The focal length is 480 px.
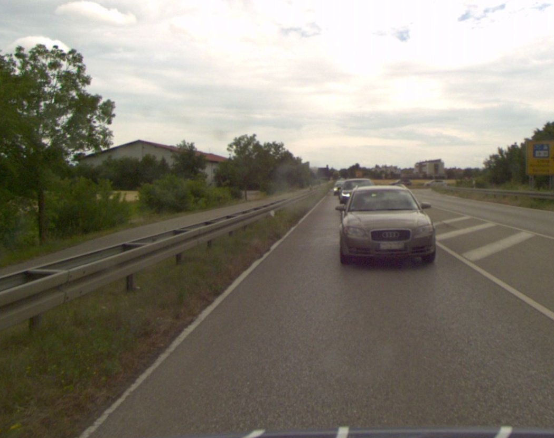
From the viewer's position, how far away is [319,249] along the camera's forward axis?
11862 mm

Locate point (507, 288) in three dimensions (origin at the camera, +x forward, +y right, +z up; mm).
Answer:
(6800, 3479, -1040)

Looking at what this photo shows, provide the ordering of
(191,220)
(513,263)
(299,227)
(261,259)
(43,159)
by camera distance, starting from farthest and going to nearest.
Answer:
(191,220)
(299,227)
(43,159)
(261,259)
(513,263)

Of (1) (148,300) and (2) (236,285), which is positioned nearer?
(1) (148,300)

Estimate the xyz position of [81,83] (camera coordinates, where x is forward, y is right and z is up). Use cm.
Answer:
(1556, -581, 421)

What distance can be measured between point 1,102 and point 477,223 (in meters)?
14.1

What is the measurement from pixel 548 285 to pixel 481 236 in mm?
6188

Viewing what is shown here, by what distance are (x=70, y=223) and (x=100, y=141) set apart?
3978mm

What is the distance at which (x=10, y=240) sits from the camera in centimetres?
1331

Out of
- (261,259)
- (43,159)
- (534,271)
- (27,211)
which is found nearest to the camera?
(534,271)

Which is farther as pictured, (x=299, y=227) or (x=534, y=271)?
(x=299, y=227)

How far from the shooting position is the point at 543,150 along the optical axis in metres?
25.9

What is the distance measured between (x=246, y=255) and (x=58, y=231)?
414 inches

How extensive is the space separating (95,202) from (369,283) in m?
13.3

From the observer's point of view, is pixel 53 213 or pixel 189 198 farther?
pixel 189 198

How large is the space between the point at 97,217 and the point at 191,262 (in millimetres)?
10375

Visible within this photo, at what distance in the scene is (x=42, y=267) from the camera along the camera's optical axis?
443 inches

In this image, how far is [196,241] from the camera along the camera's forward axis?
843 cm

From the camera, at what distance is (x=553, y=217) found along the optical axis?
17319 millimetres

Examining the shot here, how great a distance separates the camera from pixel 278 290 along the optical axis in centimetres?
759

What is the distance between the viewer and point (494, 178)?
5119 cm

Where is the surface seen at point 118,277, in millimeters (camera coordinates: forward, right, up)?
(5734, -1694, -627)

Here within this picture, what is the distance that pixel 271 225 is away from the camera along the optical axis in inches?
622
